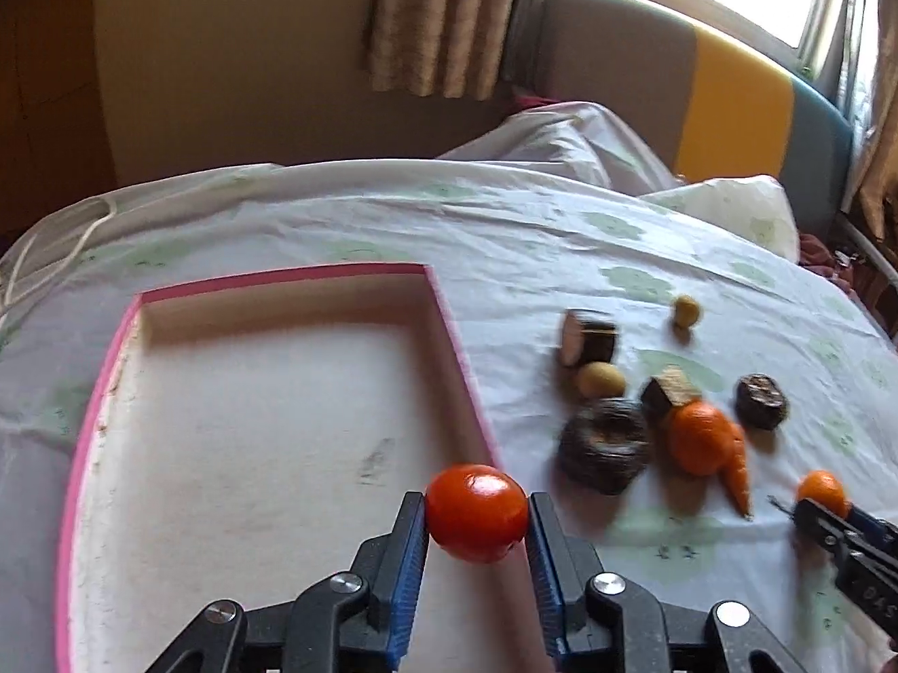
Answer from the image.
What's the small red tomato's width? Roughly is fine.
27 millimetres

Figure out whether the small red tomato or the orange is nearer the camera.
A: the small red tomato
B: the orange
A: the small red tomato

Roughly how far is the pink-rimmed white tray at (268, 435) from the orange at (822, 492) in the actual scene?
A: 305 millimetres
B: 141 millimetres
A: 305 millimetres

